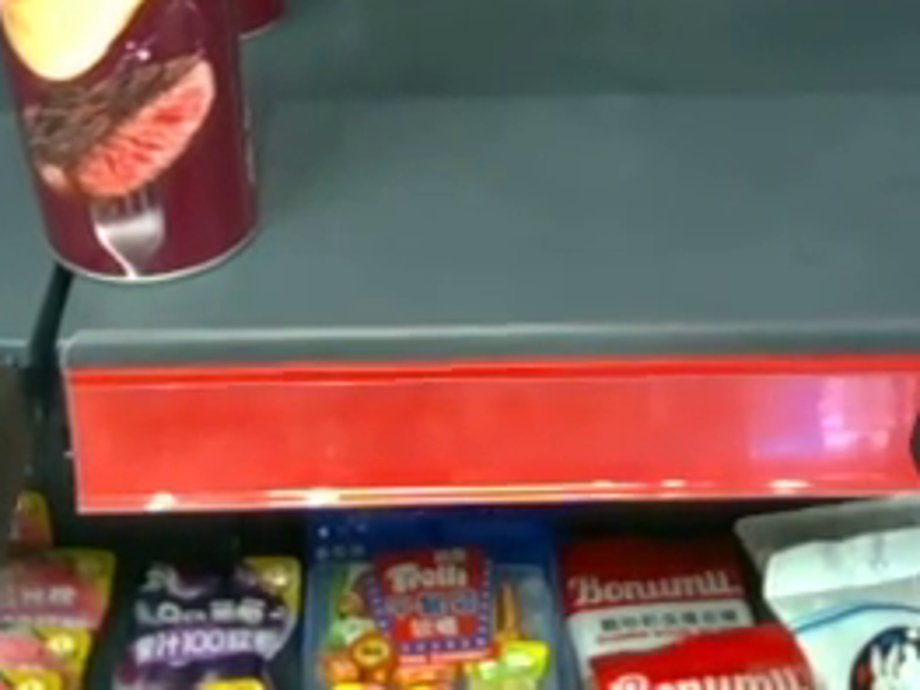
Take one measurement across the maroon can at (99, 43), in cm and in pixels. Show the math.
Real size ≈ 5.9 cm
Endpoints: (6, 51), (237, 32)
Size in pixels = √((237 - 6)² + (51 - 32)²) = 232 px
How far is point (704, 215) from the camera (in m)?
0.36
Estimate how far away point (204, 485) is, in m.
0.31
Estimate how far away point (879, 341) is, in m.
0.31
